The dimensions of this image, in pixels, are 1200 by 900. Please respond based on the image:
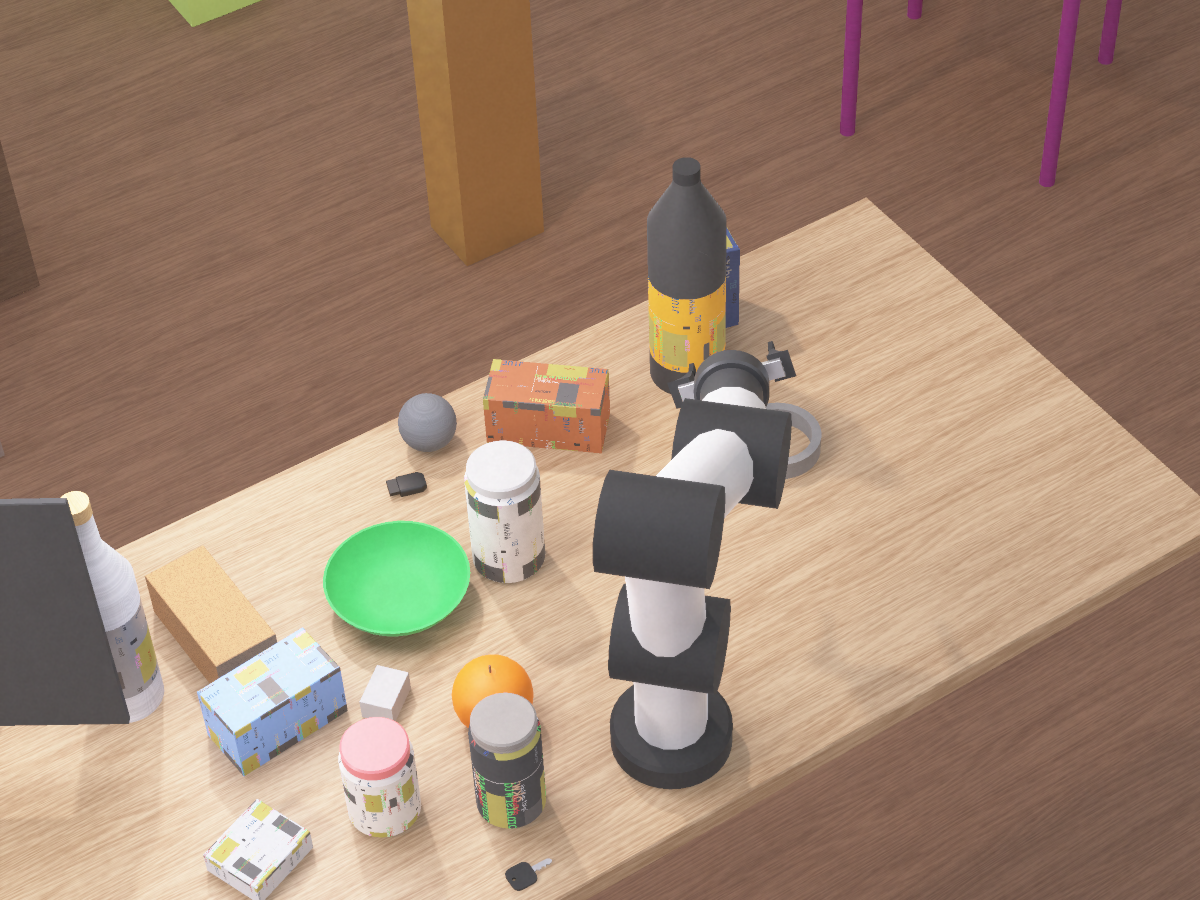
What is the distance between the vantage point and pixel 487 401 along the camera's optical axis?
269.3 centimetres

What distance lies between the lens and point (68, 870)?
2.367 m

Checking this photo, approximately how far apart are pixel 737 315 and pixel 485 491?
497 mm

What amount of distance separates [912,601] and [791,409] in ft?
0.952

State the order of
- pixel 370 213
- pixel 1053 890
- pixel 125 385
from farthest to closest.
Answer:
pixel 370 213 → pixel 125 385 → pixel 1053 890

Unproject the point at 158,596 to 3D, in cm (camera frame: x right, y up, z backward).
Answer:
(-46.6, -15.4, -253.3)

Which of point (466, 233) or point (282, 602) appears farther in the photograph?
point (466, 233)

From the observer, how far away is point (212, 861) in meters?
2.337

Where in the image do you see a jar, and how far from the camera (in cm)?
(379, 777), 230.7 cm

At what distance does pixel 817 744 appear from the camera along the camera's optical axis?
2444mm

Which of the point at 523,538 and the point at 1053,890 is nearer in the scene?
the point at 523,538

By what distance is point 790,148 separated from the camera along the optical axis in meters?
4.404

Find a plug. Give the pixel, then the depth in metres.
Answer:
(407, 484), 2.689 metres

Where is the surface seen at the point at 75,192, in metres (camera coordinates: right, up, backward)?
(-0.956, 0.469, -4.379)

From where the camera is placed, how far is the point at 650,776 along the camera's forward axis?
2.398 meters

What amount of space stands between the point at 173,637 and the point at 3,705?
9.41 inches

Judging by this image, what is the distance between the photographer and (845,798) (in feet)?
11.238

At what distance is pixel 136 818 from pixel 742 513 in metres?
0.735

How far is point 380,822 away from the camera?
2.356 metres
